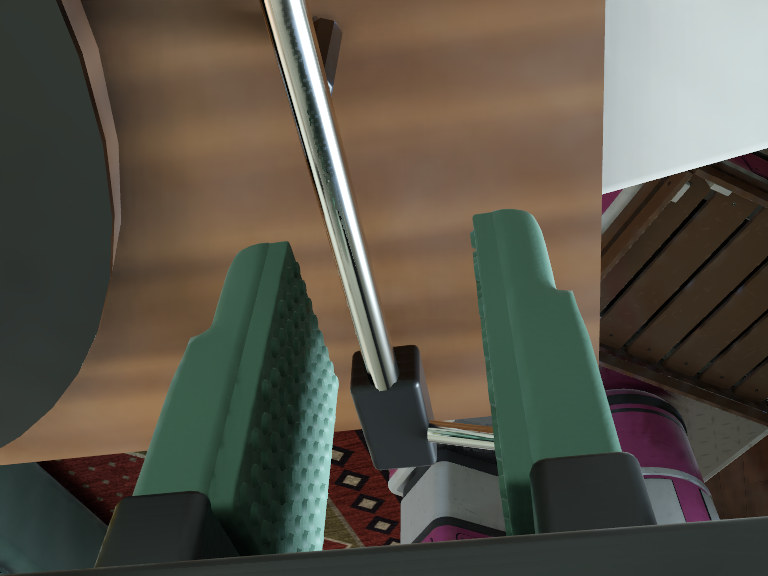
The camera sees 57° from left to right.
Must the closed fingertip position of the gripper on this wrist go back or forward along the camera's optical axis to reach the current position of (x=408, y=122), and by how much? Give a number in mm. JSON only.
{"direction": "forward", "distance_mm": 37}

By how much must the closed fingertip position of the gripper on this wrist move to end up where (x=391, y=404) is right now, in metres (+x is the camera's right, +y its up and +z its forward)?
(-0.001, -0.026, 0.047)

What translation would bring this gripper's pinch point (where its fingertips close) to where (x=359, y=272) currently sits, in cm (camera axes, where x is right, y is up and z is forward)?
(-0.8, 0.7, 2.0)

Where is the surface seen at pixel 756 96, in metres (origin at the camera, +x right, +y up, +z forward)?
(0.119, 0.061, 0.225)

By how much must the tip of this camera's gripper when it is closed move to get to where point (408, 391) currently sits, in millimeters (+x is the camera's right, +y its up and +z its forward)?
(3, -22, 44)

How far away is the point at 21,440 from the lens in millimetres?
251

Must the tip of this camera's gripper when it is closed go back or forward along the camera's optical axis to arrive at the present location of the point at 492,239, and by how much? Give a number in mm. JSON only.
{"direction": "back", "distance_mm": 21}

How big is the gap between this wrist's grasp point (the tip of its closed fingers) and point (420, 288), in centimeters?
7.1

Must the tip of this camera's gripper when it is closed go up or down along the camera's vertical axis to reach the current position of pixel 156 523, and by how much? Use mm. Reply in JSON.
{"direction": "down", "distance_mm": 23}

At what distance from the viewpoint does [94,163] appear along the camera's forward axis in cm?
15.6

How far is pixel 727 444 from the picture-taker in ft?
4.142

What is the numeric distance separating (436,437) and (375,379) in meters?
0.025

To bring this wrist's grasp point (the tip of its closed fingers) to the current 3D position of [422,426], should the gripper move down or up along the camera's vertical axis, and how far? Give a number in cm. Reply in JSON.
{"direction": "down", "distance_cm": 3.2}

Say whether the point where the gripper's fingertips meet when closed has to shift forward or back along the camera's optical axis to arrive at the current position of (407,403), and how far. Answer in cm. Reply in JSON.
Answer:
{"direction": "forward", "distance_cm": 4.7}

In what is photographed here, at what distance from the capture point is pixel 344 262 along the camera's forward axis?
0.490ft

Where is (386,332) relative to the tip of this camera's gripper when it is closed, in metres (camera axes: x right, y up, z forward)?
(-0.002, -0.007, 0.035)

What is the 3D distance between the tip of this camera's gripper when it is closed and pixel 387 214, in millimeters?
58

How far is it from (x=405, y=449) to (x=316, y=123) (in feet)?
0.320

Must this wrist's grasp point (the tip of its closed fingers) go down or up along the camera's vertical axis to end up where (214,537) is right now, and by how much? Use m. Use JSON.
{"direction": "down", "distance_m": 0.026}
